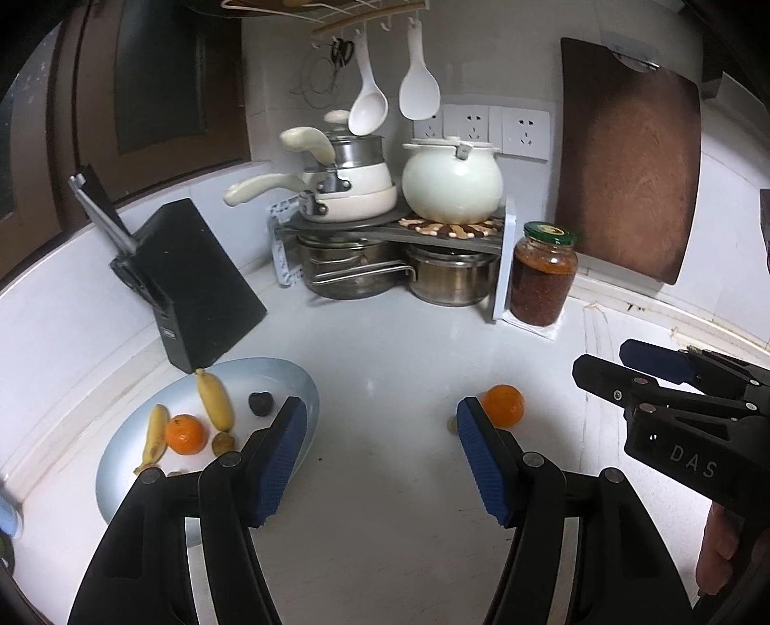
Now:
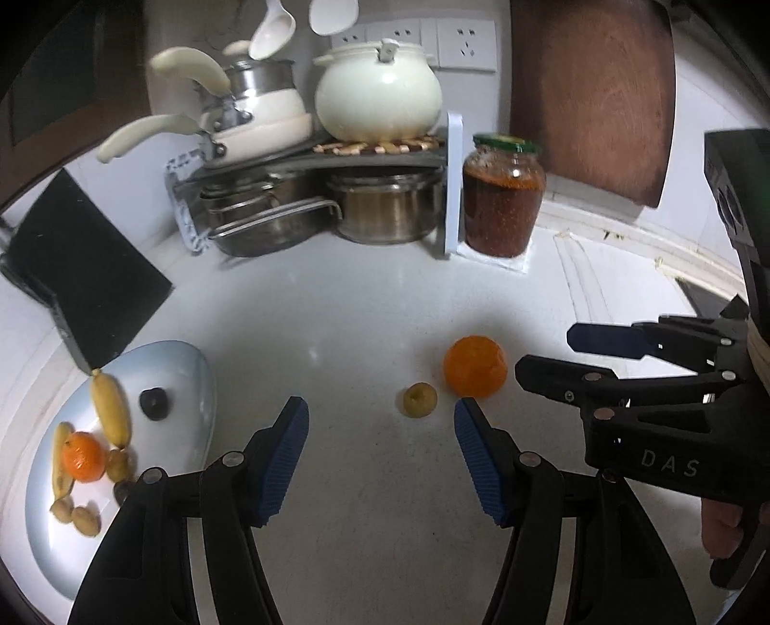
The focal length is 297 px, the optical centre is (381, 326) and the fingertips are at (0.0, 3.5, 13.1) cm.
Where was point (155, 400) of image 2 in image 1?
[265, 401]
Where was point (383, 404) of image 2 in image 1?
[424, 434]
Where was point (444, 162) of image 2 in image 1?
[500, 250]
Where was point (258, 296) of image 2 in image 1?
[337, 333]
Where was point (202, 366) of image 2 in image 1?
[309, 383]
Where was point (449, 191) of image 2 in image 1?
[501, 268]
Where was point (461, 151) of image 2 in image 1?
[513, 240]
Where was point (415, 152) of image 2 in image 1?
[478, 238]
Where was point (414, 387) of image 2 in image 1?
[451, 421]
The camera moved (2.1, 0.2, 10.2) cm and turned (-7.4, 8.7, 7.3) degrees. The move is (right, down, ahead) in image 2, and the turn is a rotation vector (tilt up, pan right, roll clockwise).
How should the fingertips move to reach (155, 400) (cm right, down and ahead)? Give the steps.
Same point in image 1: (265, 401)
Lens distortion: too large to triangulate
Depth by eye ~ 18.2 cm
Right of the camera ~ -18.2 cm
Down from the camera ~ 5.9 cm
Offset = (right, down, depth) - fingertips = (-18.2, 5.9, 18.2) - (0.0, 3.5, 13.1) = (-18.2, 2.4, 5.1) cm
Between the fingers? no
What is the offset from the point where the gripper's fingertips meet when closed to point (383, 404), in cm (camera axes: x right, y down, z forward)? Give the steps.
Same point in image 1: (424, 434)
Lens distortion: too large to triangulate
Depth by eye ~ 20.9 cm
Right of the camera = (x - centre x) * depth / focal length = (383 - 381) * 20.9 / 297 = 0.1 cm
Down from the camera = (y - centre y) * depth / focal length = (404 - 326) * 20.9 / 297 = 5.5 cm
Offset = (right, down, depth) - fingertips = (0.1, 5.5, 20.9) - (0.0, 3.5, 13.1) = (0.1, 2.0, 7.8) cm
Between the fingers? no
